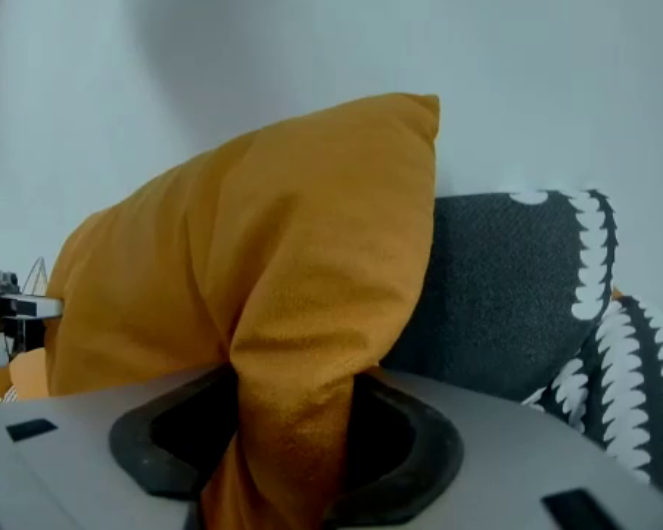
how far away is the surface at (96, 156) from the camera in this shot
10.7 in
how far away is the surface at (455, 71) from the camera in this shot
6.5 in
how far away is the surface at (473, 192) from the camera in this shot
8.9 in
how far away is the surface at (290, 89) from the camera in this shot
7.7 in
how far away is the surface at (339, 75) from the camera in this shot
7.3 in
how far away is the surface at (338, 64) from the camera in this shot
7.0 in
